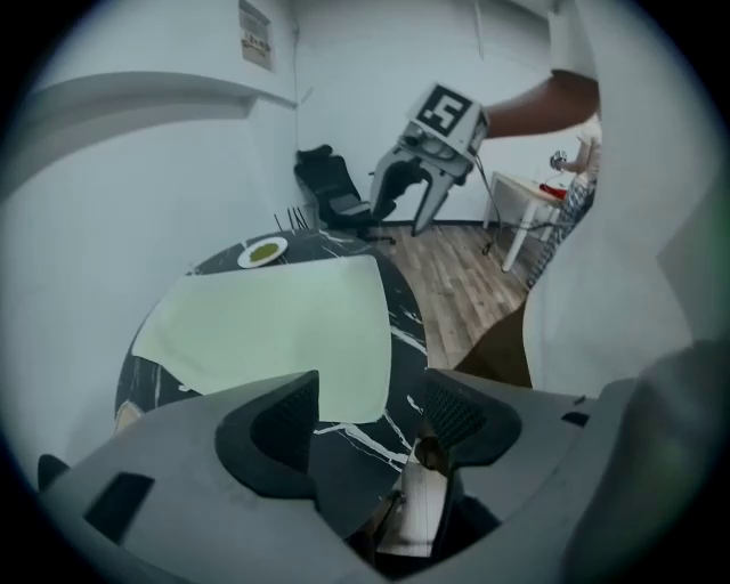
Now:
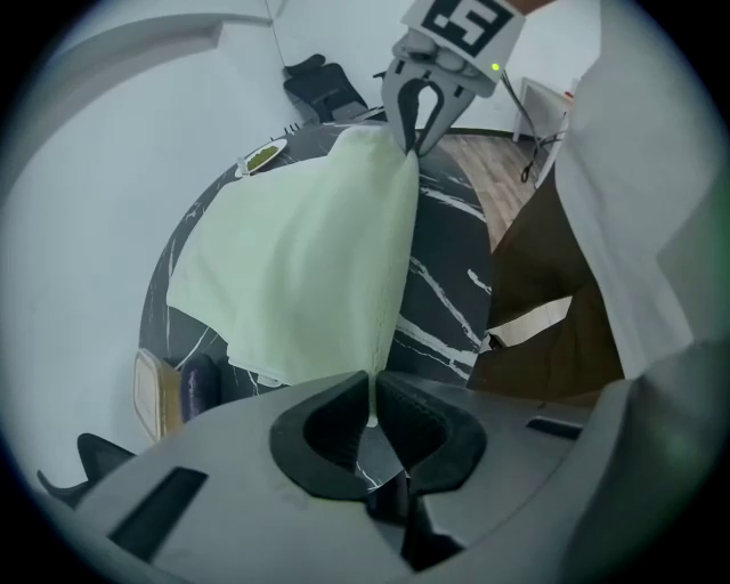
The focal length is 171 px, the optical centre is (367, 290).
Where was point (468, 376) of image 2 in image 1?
[401, 471]
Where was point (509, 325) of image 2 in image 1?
hidden
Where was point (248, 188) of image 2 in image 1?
[249, 286]
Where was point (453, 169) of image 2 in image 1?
[409, 303]
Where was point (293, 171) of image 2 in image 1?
[289, 284]
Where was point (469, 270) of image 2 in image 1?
[408, 396]
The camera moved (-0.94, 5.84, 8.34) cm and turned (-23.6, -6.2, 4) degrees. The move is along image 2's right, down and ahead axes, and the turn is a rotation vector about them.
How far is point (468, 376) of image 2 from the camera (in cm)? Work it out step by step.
In image 1: (401, 471)
Lens distortion: too large to triangulate
Depth ≈ 10.8 cm
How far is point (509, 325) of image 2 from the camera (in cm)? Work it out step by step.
In image 1: hidden, so can't triangulate
Depth ≈ 71.1 cm
